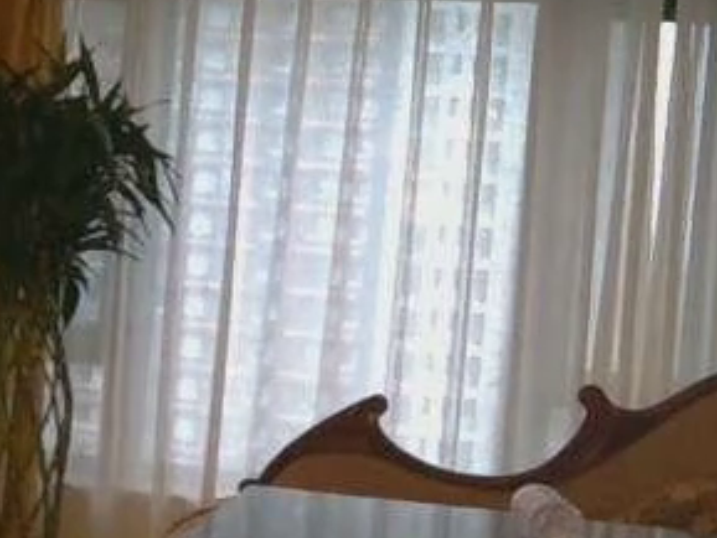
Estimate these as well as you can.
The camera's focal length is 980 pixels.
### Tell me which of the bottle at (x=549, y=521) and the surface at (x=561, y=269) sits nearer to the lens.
the bottle at (x=549, y=521)

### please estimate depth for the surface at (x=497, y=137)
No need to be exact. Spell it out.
ten feet

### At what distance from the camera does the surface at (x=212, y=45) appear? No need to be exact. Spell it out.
ten feet

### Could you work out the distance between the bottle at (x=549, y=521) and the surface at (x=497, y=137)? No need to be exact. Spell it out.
seven feet

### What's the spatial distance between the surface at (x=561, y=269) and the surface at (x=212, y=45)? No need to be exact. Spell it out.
four feet

